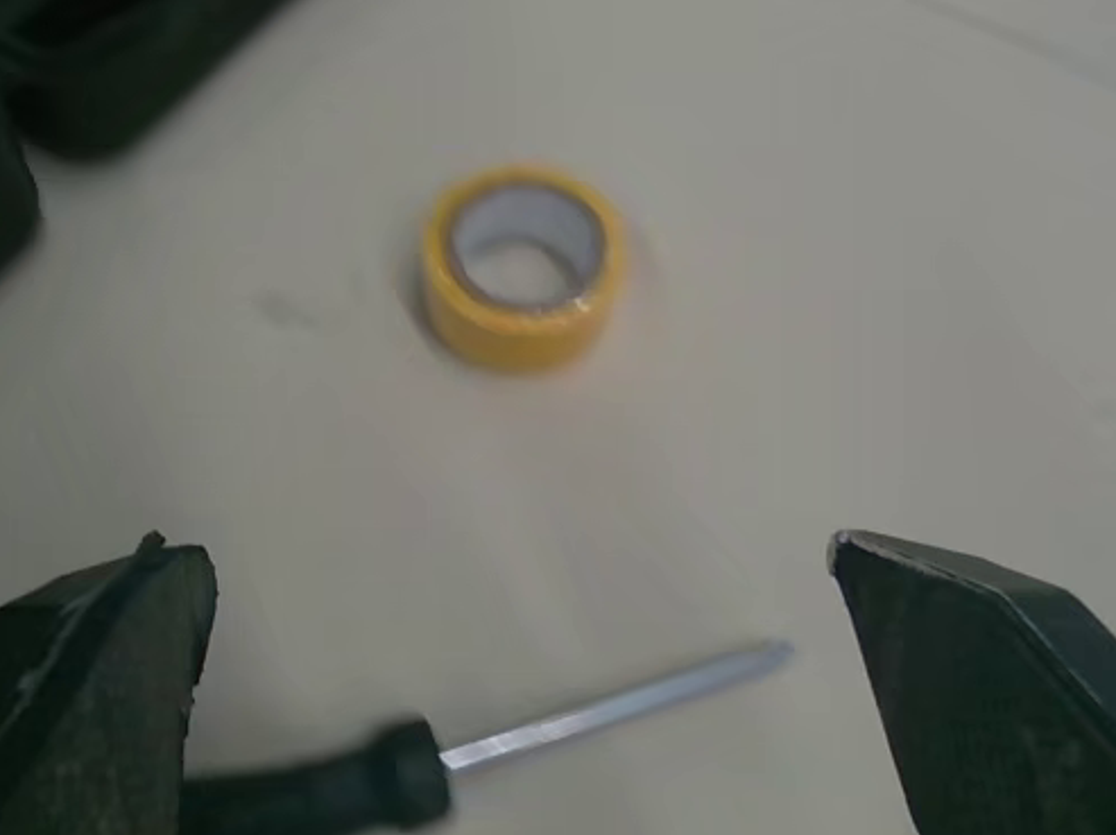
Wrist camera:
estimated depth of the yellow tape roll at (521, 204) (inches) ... 8
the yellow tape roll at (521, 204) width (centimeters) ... 4
